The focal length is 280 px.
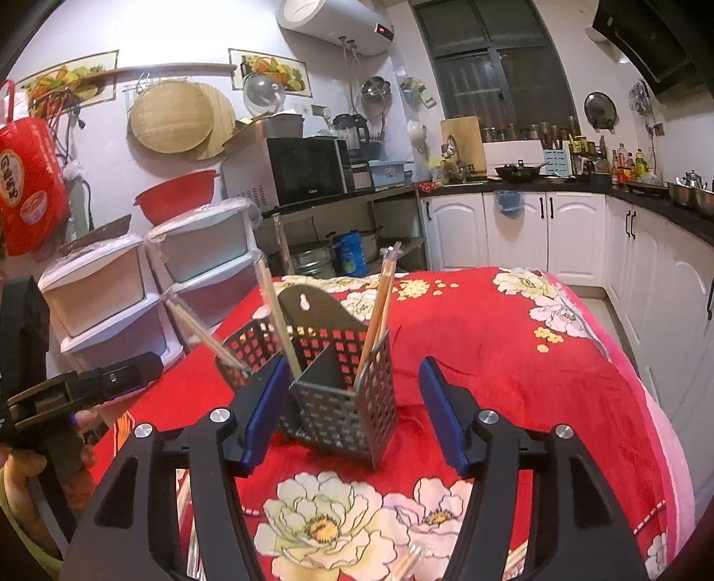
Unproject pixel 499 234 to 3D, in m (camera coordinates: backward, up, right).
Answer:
(-1.544, 0.354, 0.893)

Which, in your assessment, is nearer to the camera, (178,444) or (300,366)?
(178,444)

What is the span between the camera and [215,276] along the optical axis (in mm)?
709

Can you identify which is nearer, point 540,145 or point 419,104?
point 540,145

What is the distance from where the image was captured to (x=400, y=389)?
0.314 meters

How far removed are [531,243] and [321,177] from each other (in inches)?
51.08

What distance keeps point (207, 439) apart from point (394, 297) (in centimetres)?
50.3

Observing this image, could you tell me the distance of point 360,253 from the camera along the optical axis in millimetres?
1234

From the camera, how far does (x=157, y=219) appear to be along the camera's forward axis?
25.46 inches

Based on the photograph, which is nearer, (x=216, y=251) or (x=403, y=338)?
(x=403, y=338)

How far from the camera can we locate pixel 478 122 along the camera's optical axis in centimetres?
182.8

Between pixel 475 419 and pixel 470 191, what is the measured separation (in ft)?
5.738

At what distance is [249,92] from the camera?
1.034 m

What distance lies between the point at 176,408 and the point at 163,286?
0.444 m

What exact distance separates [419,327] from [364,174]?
3.420ft

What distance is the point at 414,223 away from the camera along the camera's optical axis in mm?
1822

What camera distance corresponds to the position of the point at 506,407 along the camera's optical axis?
24.4 cm

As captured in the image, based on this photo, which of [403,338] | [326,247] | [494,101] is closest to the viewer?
[403,338]

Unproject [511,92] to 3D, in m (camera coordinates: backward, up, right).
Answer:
(-1.545, 1.626, 1.270)

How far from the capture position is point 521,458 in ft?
0.200

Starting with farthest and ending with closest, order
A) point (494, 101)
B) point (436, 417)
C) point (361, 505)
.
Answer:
point (494, 101)
point (361, 505)
point (436, 417)

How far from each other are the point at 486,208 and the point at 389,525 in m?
1.715

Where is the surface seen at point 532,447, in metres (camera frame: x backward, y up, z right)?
(-0.062, -0.048, 0.054)
